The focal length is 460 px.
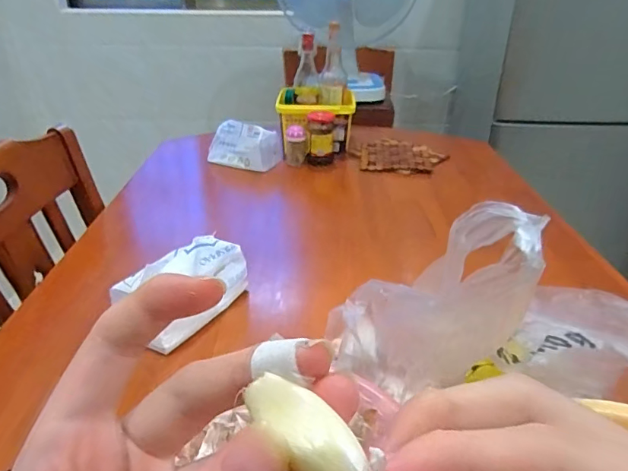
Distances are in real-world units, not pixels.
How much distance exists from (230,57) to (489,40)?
1091 millimetres

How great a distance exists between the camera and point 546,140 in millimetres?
1670

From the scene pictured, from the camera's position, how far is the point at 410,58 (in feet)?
6.610

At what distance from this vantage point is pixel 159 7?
200.2 cm

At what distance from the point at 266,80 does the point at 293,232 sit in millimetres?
1442

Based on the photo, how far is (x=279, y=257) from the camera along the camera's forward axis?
742 millimetres

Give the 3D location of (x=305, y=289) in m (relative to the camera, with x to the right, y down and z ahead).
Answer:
(-0.013, 0.080, 0.676)

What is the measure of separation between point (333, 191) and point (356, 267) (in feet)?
1.003

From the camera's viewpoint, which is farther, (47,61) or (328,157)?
(47,61)

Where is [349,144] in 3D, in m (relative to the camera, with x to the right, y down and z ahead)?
(0.089, -0.229, 1.163)

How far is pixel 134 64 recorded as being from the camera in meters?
2.065

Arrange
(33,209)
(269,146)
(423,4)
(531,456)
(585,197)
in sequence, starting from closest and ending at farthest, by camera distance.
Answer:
(531,456) → (33,209) → (269,146) → (585,197) → (423,4)

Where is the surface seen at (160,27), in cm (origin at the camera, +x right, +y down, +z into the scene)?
(-67.0, -91.0, 201.5)

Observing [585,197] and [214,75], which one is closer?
[585,197]

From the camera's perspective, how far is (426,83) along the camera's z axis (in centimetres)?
203.1

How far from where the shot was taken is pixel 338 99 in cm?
118.6

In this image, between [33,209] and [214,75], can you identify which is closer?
[33,209]

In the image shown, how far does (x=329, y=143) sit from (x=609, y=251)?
4.016ft

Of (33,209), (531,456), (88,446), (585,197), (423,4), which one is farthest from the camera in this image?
(423,4)

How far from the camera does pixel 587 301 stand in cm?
47.6

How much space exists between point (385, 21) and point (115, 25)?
122.6 centimetres

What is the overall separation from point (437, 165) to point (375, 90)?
508 mm

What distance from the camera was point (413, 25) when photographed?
192.8 cm
